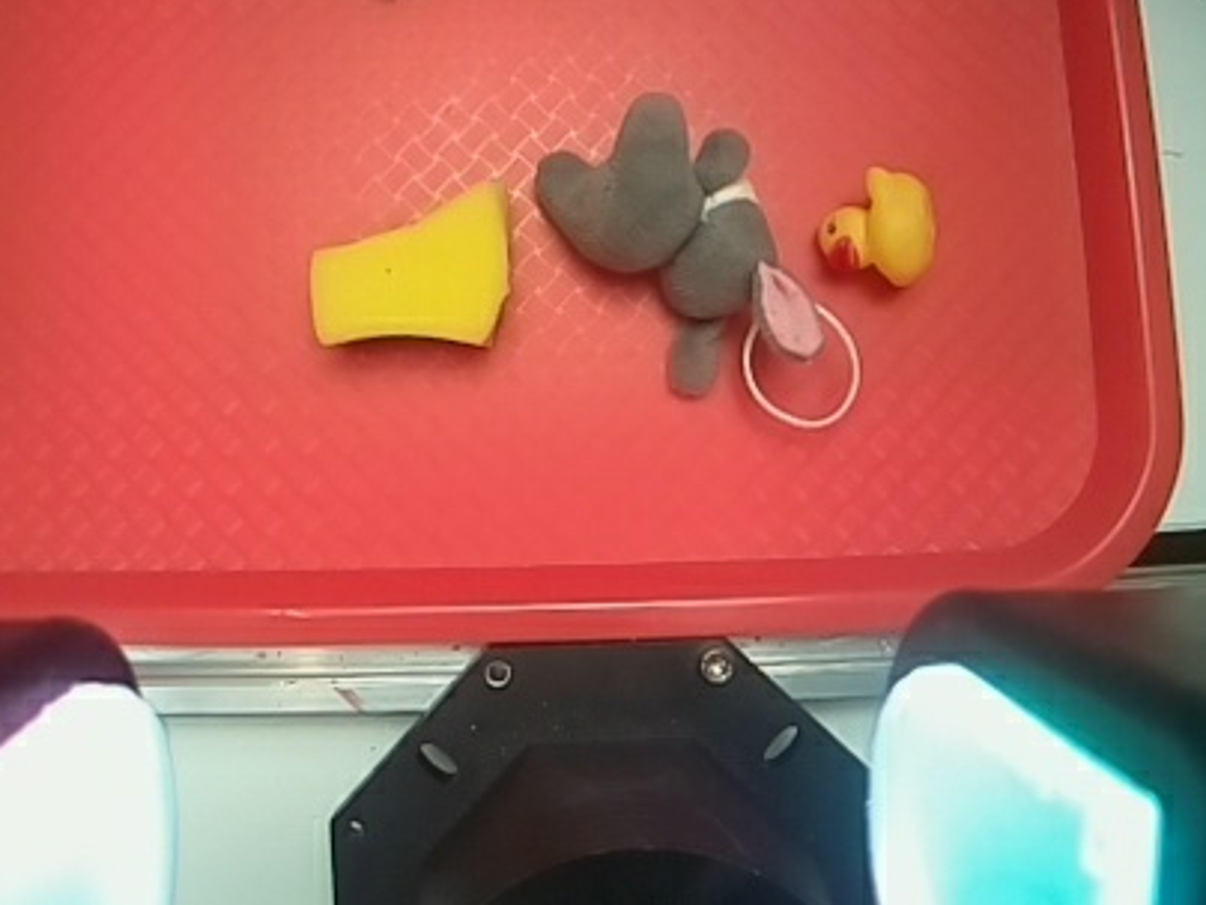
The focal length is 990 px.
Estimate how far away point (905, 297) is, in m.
0.294
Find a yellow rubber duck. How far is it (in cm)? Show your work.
Location: (891, 234)
Edge pixels: (833, 212), (934, 238)
Size in the image = √((934 − 833)² + (238 − 212)²) = 104 px
Real size ≈ 2.8 cm
Depth = focal length × real size / size in the image = 990 × 2.8 / 104 = 26.7 cm
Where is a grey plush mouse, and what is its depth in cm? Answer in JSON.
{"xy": [652, 210], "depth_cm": 25.4}
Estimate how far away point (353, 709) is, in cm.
28.4
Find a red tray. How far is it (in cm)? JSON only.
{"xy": [88, 106], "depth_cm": 30.3}
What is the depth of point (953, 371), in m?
0.293
